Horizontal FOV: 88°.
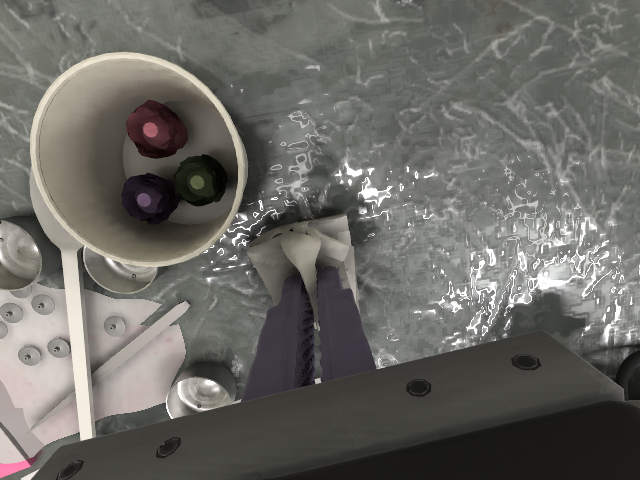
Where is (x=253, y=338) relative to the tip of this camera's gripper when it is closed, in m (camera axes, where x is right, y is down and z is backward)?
(-0.037, 0.030, -0.012)

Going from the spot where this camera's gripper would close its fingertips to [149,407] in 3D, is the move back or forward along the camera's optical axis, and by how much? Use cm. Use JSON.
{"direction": "forward", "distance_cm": 2.1}

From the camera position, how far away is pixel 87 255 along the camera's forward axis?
0.167m

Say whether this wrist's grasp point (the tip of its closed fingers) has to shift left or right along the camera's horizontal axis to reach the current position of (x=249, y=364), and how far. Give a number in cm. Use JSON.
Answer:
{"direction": "left", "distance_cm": 4.0}

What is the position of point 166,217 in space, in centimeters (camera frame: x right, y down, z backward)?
(-7.1, -1.0, -15.2)

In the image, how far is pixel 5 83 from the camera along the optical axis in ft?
0.523

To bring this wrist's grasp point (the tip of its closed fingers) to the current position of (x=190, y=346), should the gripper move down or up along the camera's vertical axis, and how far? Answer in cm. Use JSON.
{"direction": "down", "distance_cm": 3.5}

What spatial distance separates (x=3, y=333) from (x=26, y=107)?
0.418ft

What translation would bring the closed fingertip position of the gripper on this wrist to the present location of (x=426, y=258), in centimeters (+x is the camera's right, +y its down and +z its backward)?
(6.3, -1.8, -0.3)

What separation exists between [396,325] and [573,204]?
0.388 ft

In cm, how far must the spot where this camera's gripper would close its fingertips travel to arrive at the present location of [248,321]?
4.5

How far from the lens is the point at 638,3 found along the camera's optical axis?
0.520ft

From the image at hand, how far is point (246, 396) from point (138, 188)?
0.347 feet

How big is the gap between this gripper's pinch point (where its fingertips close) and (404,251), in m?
0.055

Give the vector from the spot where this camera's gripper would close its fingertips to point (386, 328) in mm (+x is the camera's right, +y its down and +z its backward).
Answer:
(42, 25, -12)

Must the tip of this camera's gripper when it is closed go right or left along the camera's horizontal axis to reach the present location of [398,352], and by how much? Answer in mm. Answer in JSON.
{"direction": "right", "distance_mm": 50}

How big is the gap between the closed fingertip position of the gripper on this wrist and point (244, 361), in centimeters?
6.4

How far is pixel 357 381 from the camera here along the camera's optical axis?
2.73 inches

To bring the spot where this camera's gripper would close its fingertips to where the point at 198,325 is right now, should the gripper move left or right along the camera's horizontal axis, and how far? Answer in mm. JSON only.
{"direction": "left", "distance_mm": 68}

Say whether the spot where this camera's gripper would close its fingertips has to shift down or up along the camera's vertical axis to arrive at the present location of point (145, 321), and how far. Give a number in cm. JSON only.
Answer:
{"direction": "down", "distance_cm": 1.9}
